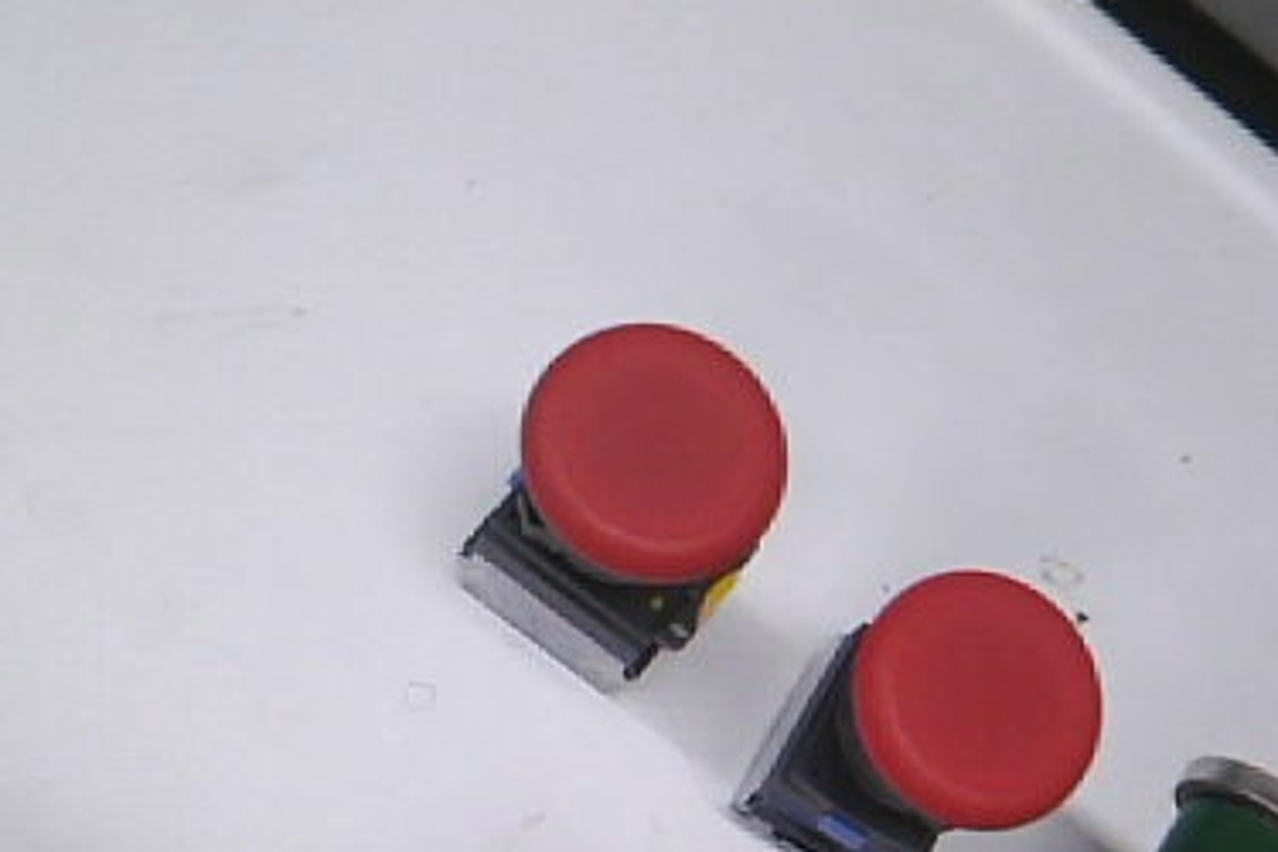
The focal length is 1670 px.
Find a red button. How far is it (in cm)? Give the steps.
Location: (652, 434)
Opposite edges: (523, 453), (785, 453)
Size in the image = 785 - 523 = 262 px
Real size: about 3.8 cm
Depth = focal length * real size / size in the image = 1670 * 3.8 / 262 = 24.2 cm
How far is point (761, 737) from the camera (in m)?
0.310
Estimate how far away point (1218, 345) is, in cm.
36.0
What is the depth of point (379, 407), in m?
0.303
